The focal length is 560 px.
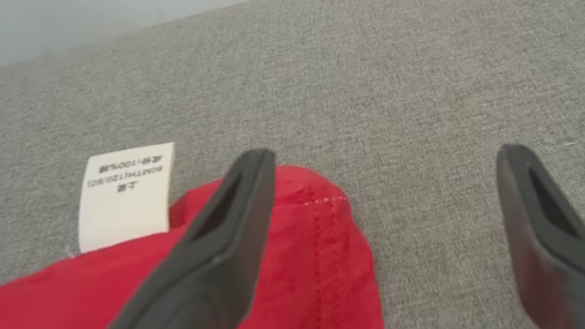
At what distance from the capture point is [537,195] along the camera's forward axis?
0.09 meters

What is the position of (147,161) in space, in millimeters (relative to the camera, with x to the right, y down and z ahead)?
(-40, -1, 168)

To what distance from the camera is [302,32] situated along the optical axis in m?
0.25

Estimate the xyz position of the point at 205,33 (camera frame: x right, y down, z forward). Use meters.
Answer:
(-0.041, -0.063, 0.276)

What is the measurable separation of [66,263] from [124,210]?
3.8cm

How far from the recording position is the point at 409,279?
15.1 cm

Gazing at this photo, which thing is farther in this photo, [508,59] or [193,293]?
[508,59]

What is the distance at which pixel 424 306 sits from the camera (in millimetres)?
145

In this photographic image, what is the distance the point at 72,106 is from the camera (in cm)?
25.6

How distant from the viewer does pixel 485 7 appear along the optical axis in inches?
9.15

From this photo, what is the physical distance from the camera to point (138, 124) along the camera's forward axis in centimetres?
23.2

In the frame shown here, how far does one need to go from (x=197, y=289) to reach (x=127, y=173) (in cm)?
9.4

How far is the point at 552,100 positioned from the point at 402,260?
0.261 feet

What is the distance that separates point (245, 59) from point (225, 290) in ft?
0.58

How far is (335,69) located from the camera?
22.6 centimetres
